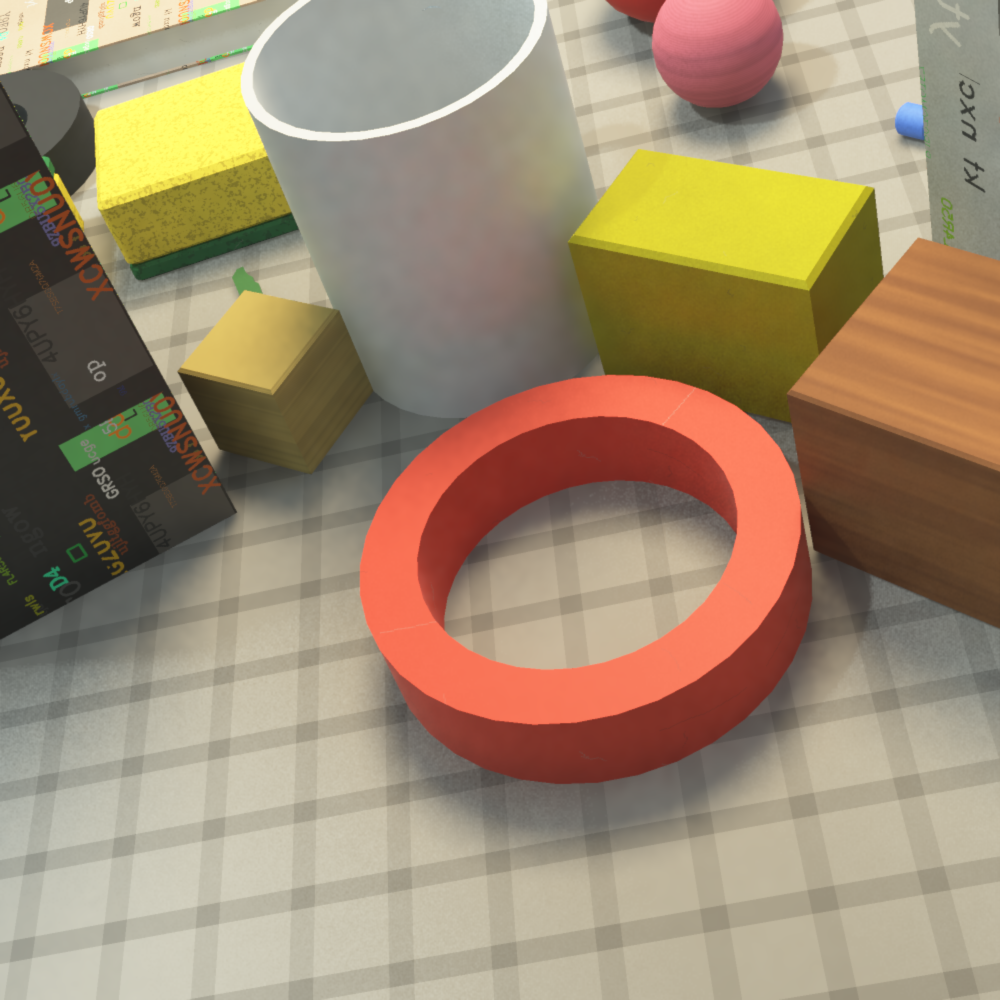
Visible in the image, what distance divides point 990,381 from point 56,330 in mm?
213

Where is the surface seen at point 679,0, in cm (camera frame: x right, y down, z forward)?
(5.4, -14.9, 50.1)

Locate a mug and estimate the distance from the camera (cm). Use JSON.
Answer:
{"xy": [433, 191], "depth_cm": 40.3}

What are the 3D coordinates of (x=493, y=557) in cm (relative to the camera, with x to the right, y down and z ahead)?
(-0.2, 1.5, 42.3)

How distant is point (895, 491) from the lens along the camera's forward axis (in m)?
0.36

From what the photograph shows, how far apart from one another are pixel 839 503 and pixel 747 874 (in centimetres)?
8.6

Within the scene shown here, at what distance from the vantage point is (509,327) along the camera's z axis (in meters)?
0.44

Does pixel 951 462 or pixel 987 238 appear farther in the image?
pixel 987 238

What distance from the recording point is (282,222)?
53.2 centimetres

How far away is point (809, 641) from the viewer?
1.256 feet

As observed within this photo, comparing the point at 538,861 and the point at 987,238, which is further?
the point at 987,238

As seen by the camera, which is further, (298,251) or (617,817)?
(298,251)

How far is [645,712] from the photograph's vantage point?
355mm

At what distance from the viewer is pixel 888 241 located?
465mm

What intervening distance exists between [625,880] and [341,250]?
173mm

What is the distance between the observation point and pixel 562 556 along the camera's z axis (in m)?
0.42

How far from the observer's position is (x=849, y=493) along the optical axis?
37.2cm

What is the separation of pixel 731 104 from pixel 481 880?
0.865 feet
